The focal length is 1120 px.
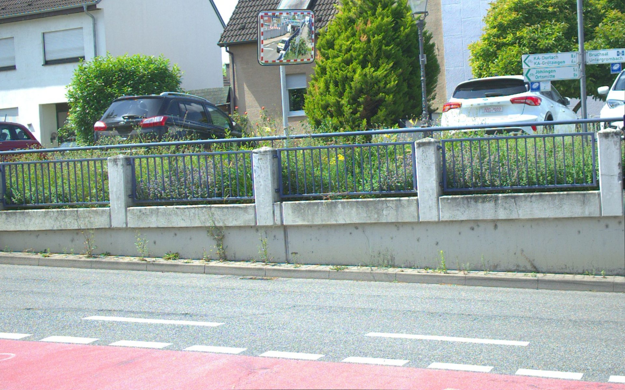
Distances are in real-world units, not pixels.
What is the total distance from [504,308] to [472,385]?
15.4ft

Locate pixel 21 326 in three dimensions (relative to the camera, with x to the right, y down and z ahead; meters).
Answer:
(-2.77, 1.29, 10.68)

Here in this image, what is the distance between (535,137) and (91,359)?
8563 millimetres

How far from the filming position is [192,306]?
12342 millimetres

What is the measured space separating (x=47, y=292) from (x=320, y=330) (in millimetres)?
4425

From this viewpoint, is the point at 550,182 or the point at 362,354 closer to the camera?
the point at 362,354

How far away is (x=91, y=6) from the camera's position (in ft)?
144

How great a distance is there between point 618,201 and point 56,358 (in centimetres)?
889

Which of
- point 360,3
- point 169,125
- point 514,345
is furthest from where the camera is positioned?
point 360,3

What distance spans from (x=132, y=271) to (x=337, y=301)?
4762 millimetres

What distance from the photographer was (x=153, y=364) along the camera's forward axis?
874 centimetres

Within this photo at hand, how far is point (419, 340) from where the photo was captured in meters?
10.3

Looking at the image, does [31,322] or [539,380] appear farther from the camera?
[31,322]

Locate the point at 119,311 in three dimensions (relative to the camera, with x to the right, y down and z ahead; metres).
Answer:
(-2.04, 1.28, 11.94)

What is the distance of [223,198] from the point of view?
691 inches

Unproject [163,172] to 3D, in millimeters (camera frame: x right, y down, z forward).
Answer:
(-2411, -307, 18305)

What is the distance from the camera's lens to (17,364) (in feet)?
28.4

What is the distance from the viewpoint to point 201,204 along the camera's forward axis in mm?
17373

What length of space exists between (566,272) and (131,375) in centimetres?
882

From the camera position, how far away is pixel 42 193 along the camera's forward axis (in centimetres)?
1875

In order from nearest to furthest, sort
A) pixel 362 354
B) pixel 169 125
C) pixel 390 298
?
pixel 362 354
pixel 390 298
pixel 169 125

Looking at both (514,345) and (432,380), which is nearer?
(432,380)

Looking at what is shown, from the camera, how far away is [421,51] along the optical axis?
33351 millimetres
